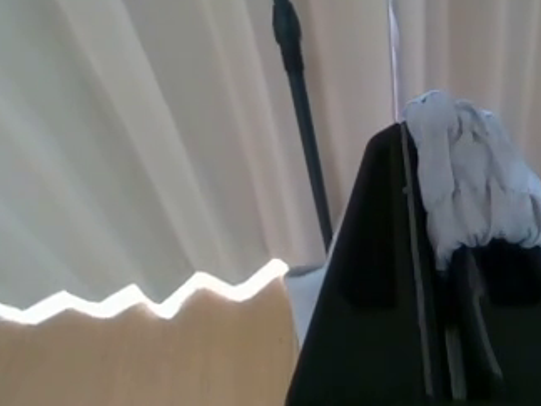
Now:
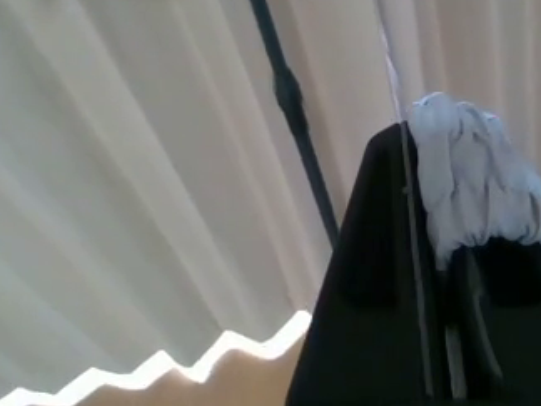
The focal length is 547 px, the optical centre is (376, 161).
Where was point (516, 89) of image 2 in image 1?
[516, 58]
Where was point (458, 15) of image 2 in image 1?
out of view
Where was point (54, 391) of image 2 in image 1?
[22, 308]
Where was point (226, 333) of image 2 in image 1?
[198, 273]
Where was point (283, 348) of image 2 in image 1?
[253, 291]
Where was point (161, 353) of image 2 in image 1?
[132, 286]
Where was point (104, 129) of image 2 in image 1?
[95, 47]
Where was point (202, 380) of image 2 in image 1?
[170, 316]
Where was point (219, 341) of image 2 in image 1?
[190, 281]
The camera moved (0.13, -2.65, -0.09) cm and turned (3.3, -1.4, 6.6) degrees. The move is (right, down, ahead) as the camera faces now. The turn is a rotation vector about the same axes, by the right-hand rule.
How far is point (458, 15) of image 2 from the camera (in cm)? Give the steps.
Same point in image 1: out of view, so can't triangulate
Estimated depth ~ 85.5 cm
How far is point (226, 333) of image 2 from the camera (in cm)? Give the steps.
Same point in image 1: (198, 273)
Lens distortion: small
Corrected for the turn = (198, 273) rotated by (-3.3, 1.4, -6.6) degrees = (226, 324)
Parallax in y = 324 - 333 = -9 px, too small to triangulate
Estimated depth ~ 131.4 cm
